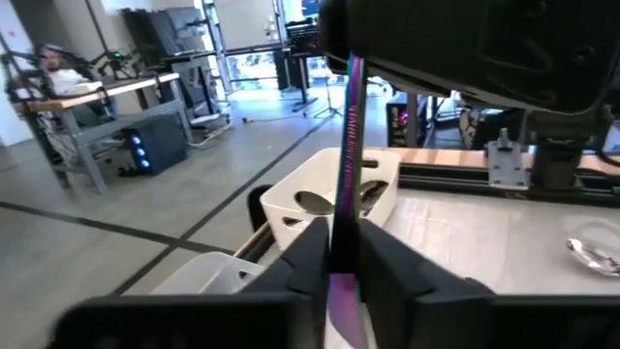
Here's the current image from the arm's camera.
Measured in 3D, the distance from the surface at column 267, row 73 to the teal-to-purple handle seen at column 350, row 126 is 4.66m.
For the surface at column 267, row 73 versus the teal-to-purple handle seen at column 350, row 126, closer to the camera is the teal-to-purple handle seen at column 350, row 126.
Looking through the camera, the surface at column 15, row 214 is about 2.64m away.
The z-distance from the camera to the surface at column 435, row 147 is 2.34m.
